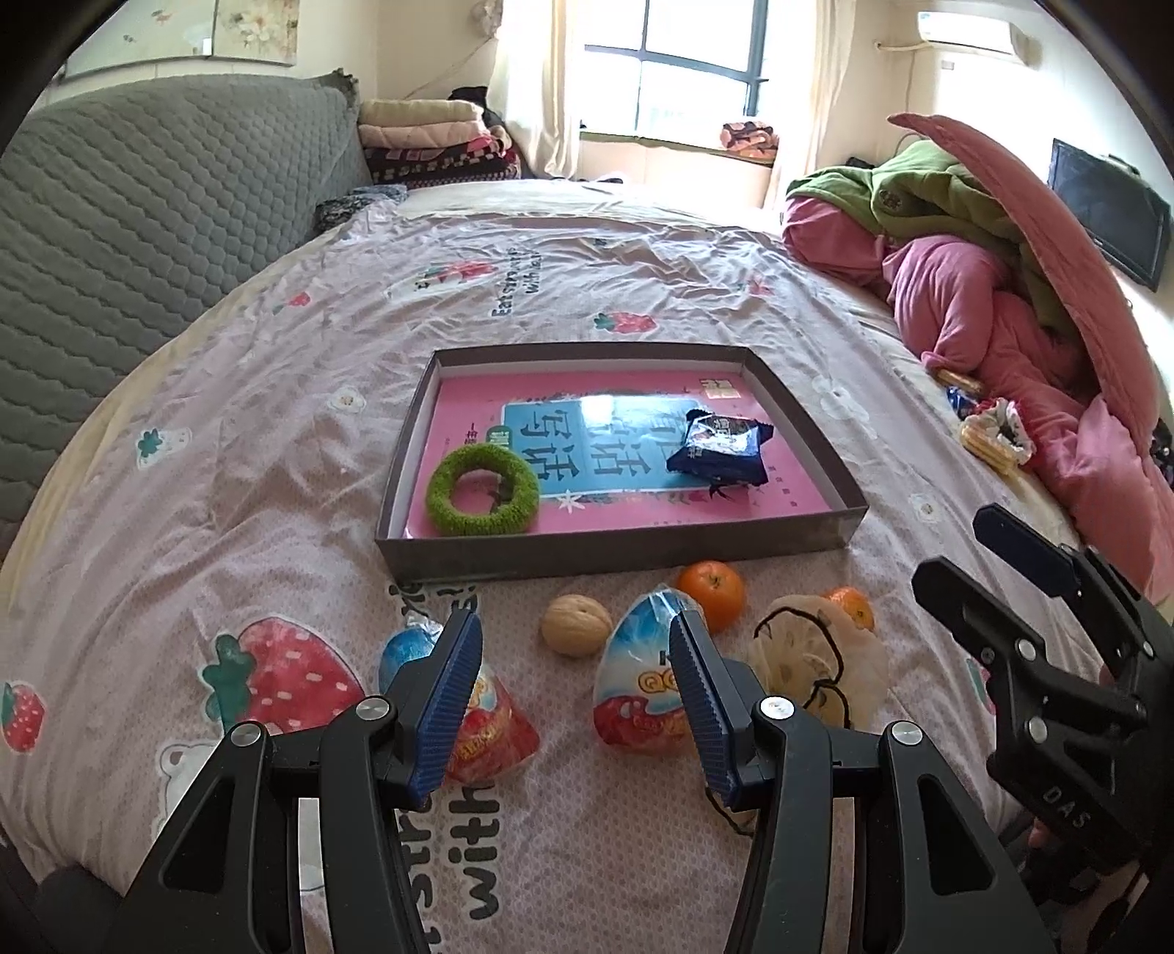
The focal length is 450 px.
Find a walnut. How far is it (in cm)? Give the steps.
Position in the image: (575, 624)
Edges: (560, 655), (590, 597)
Span in the image = √((590 - 560)² + (655 - 597)²) = 65 px
True span ≈ 3.2 cm
Depth = focal length · true span / span in the image = 450 · 3.2 / 65 = 22.2 cm
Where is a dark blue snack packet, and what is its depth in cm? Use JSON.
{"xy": [719, 447], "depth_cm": 29.8}
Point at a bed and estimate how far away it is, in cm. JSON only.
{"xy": [219, 439], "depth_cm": 31.7}
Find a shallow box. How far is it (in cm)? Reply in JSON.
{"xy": [609, 547], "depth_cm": 24.4}
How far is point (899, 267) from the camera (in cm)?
59.7
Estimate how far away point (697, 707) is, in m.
0.09
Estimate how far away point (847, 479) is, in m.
0.28
